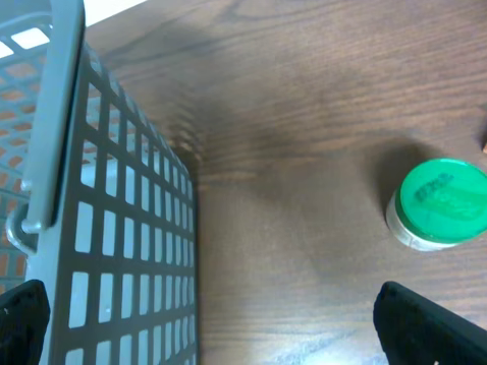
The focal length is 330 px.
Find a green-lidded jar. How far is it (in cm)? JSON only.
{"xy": [444, 203], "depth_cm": 25.1}
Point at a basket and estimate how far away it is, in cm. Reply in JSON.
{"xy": [39, 190], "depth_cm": 13.0}
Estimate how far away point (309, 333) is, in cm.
33.4
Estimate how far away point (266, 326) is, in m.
0.35
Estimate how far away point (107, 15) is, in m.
0.57
